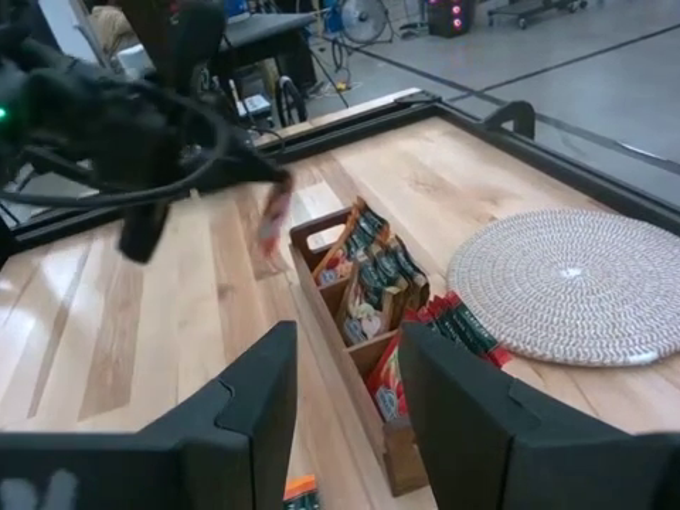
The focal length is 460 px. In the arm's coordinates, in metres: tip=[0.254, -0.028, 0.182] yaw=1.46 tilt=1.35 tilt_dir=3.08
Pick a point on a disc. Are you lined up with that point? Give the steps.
Disc: at (578, 284)
Going straight down, the gripper lands: below the picture
Error right in the picture ~ 0.177 m
Error up in the picture ~ 0.215 m
Picture right, in the arm's axes = (cos(yaw), sin(yaw)) = (cos(1.46), sin(1.46)) = (0.111, 0.994)
Picture up, in the arm's axes = (-sin(yaw), cos(yaw)) = (-0.994, 0.111)
Move = error right * picture right + error up * picture up = 0.177 * (0.111, 0.994) + 0.215 * (-0.994, 0.111) = (-0.194, 0.200) m
New position = tip + move = (0.254, -0.028) + (-0.194, 0.200) = (0.060, 0.172) m
Length of the move = sqrt((-0.194)**2 + 0.200**2) = 0.279 m
Lined up (within 0.02 m)? 0.279 >= 0.02, so no
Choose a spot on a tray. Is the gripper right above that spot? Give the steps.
Tray: at (367, 353)
Going straight down, the gripper lands: below the picture
Error right in the picture ~ 0.001 m
Error up in the picture ~ 0.147 m
Picture right, in the arm's axes = (cos(yaw), sin(yaw)) = (cos(1.46), sin(1.46)) = (0.111, 0.994)
Picture up, in the arm's axes = (-sin(yaw), cos(yaw)) = (-0.994, 0.111)
Move = error right * picture right + error up * picture up = 0.001 * (0.111, 0.994) + 0.147 * (-0.994, 0.111) = (-0.146, 0.017) m
New position = tip + move = (0.254, -0.028) + (-0.146, 0.017) = (0.108, -0.011) m
Length of the move = sqrt((-0.146)**2 + 0.017**2) = 0.147 m
Lined up (within 0.02 m)? 0.147 >= 0.02, so no
